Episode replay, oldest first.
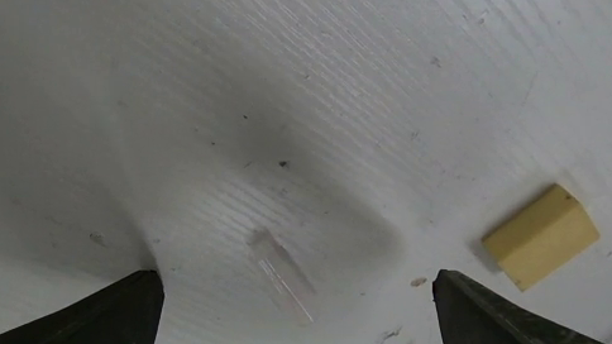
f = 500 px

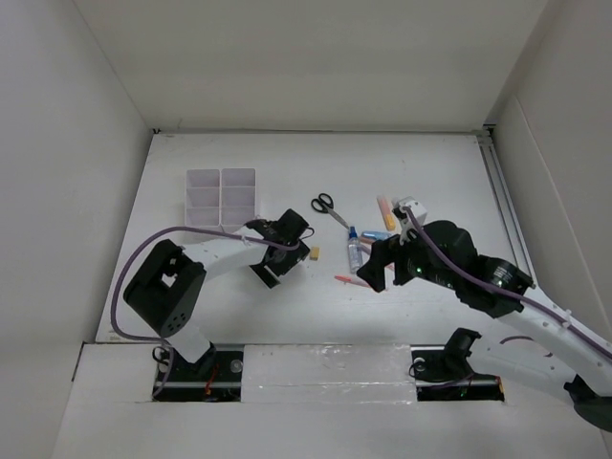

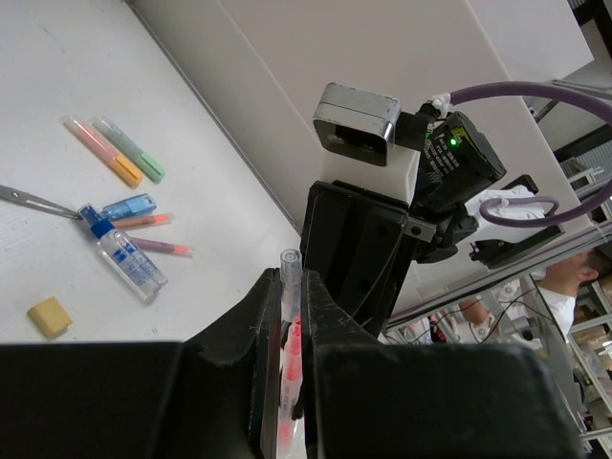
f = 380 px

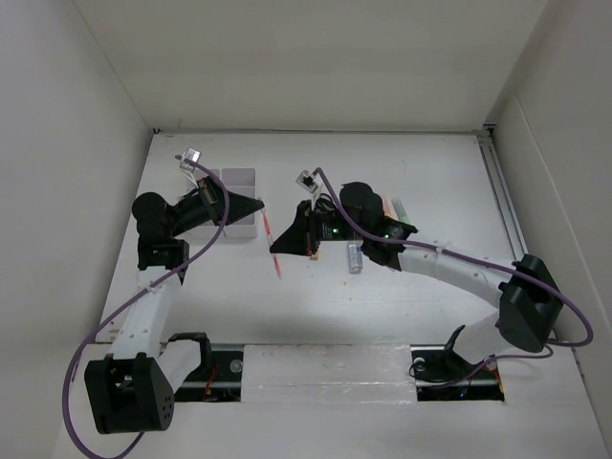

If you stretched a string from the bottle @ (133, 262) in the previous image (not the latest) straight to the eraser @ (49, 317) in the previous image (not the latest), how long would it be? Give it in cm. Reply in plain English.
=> Around 11.0 cm, point to point.
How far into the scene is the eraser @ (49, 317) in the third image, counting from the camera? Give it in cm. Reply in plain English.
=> Somewhere near 35.2 cm.
